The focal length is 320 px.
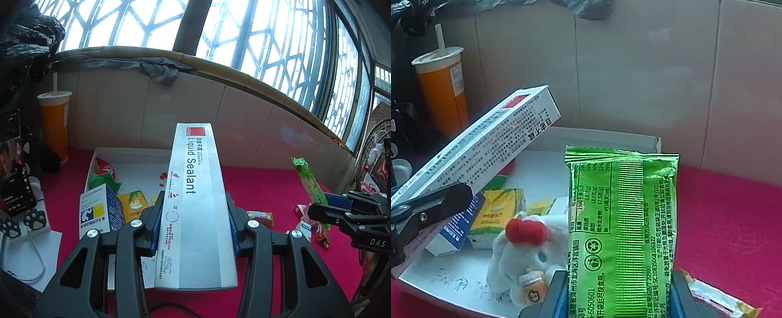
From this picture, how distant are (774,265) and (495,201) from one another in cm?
32.2

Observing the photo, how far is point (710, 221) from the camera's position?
34.9 centimetres

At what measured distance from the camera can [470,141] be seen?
0.675 ft

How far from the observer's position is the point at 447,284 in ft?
0.96

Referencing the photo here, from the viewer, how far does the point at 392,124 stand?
1.316 feet

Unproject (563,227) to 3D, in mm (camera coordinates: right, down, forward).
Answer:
(-19, 53, 240)

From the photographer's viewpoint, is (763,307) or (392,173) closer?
(763,307)

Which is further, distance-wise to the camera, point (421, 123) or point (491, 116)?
point (421, 123)

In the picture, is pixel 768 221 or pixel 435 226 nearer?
pixel 435 226

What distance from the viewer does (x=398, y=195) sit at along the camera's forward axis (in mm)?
186

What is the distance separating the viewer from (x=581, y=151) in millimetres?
137

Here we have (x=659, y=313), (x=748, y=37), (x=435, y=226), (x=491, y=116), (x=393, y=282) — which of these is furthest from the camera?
(x=748, y=37)

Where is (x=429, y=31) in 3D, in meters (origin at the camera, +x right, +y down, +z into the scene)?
(-0.303, -0.250, 0.519)

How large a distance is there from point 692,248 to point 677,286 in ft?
0.78

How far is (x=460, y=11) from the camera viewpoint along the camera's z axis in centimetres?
48.9

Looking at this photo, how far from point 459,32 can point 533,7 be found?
0.17 metres

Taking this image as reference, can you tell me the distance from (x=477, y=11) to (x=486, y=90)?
0.15 meters

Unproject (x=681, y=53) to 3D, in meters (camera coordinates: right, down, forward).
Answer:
(0.120, -0.139, 0.383)

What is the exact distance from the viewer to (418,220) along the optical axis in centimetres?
15.7

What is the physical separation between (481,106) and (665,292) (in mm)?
557

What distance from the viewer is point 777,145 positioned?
376mm

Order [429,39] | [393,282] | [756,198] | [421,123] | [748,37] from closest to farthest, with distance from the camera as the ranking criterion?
1. [393,282]
2. [748,37]
3. [756,198]
4. [421,123]
5. [429,39]

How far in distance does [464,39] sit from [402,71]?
0.16 m
